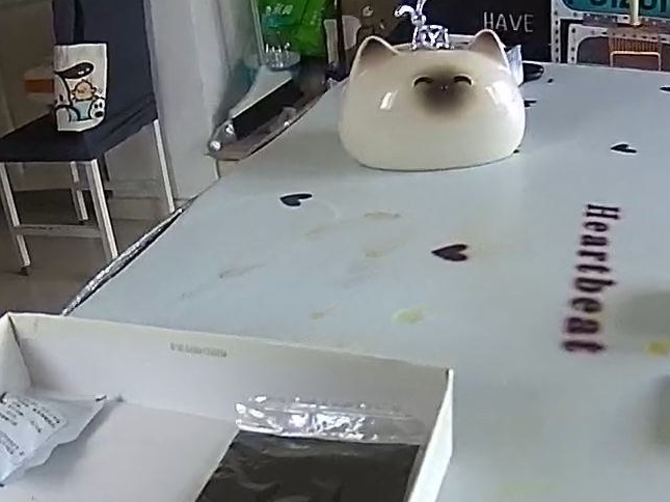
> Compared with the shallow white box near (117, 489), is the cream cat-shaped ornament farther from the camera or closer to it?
farther
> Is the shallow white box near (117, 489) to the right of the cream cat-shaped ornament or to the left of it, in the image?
left
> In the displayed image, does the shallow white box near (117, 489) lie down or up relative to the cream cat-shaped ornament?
down
